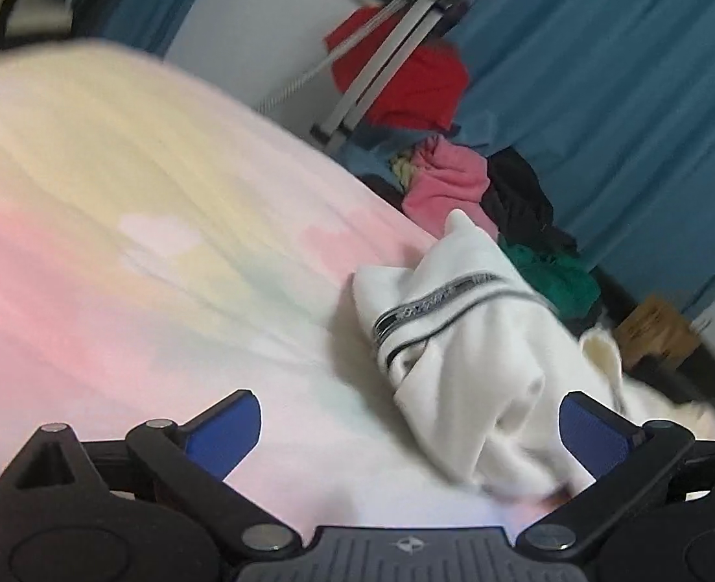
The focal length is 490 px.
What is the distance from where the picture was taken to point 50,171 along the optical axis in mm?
282

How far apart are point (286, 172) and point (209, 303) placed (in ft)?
0.71

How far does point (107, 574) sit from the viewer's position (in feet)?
0.16

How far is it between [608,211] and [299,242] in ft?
5.16

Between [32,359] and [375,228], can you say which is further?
[375,228]

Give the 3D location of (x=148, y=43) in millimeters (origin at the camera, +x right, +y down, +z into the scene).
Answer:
(-745, -830, 1383)

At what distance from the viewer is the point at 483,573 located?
0.05 m

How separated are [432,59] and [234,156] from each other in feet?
2.96

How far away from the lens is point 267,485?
22.7 centimetres

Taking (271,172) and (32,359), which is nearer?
(32,359)

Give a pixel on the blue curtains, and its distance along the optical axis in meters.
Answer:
(653,87), 1.355 meters

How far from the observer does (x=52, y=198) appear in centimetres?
26.9

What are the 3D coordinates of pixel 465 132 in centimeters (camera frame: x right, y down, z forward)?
(34.1, -50.8, 145.1)

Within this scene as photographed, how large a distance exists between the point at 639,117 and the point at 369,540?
1815 millimetres

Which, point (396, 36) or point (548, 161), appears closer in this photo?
point (396, 36)

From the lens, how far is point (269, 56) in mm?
1503

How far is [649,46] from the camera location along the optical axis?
1310 millimetres

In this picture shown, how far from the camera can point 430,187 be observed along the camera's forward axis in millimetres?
1288
